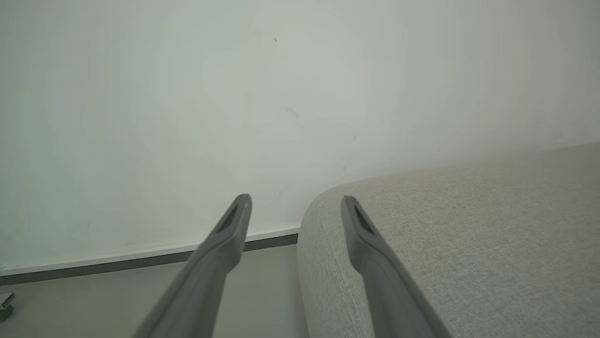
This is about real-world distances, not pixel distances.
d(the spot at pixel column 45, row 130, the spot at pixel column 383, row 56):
82.9 cm
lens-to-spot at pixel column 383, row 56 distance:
54.5 cm
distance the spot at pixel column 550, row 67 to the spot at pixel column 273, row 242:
97.1 cm
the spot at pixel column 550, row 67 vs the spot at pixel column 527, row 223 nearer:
The spot at pixel column 527, row 223
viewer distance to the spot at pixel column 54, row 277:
70.6 cm
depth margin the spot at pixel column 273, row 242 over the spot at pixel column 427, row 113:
13.6 cm
